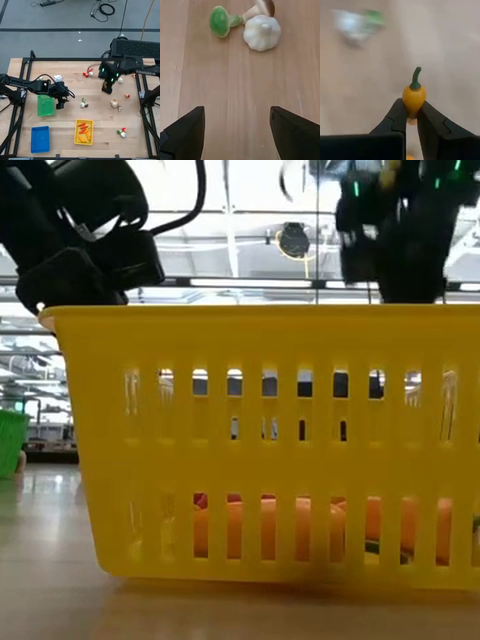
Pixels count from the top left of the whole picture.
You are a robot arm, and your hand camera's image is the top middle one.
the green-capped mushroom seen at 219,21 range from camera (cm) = 19.0
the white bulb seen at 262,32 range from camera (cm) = 18.7
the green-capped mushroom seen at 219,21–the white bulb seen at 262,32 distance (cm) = 4.3
